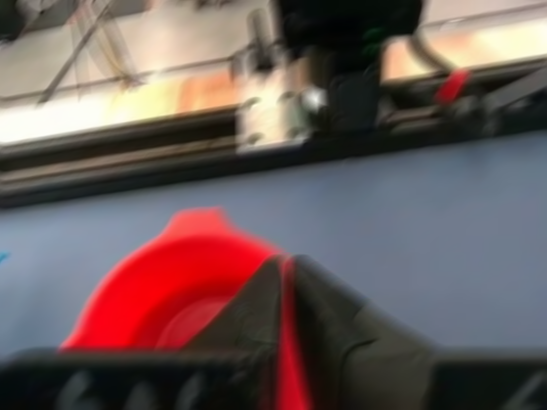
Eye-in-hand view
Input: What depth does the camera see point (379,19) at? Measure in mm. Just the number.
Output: 216
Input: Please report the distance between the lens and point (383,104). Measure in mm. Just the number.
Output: 288
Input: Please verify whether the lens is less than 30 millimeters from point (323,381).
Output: No
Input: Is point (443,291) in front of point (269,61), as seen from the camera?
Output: Yes
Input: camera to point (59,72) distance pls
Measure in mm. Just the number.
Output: 2640
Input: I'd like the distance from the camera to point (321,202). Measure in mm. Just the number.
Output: 255
